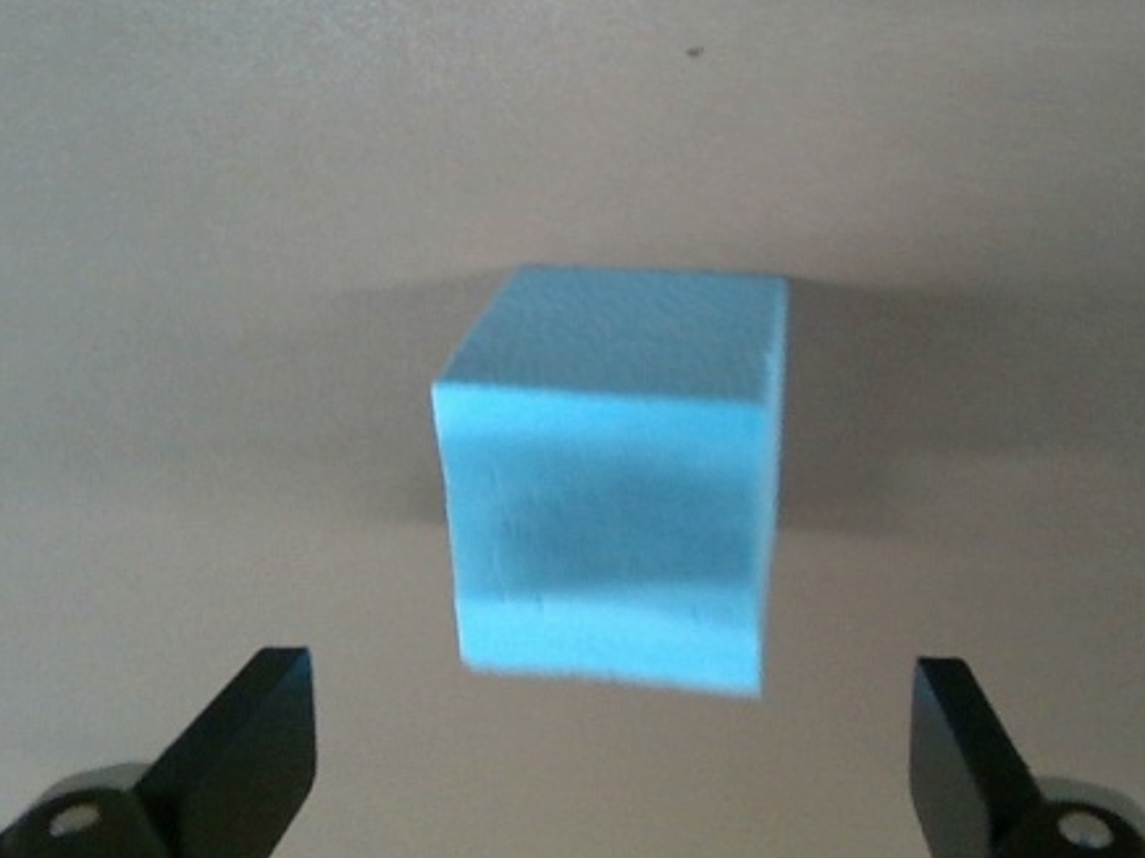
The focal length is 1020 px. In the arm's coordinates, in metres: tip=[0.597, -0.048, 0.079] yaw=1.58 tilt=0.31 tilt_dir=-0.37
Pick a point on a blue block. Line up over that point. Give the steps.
Blue block: at (607, 400)
Where the gripper would land: (630, 647)
Gap right in the picture ~ -0.003 m
Gap up in the picture ~ 0.048 m
Picture right, in the arm's axes = (cos(yaw), sin(yaw)) = (cos(1.58), sin(1.58)) = (-0.009, 1.000)
Picture up, in the arm's axes = (-sin(yaw), cos(yaw)) = (-1.000, -0.009)
Move = gap right * picture right + gap up * picture up = -0.003 * (-0.009, 1.000) + 0.048 * (-1.000, -0.009) = (-0.048, -0.003) m
New position = tip + move = (0.597, -0.048) + (-0.048, -0.003) = (0.549, -0.051) m
Length of the move = sqrt((-0.048)**2 + (-0.003)**2) = 0.048 m
Already lined up (within 0.02 m)? 0.048 >= 0.02, so no
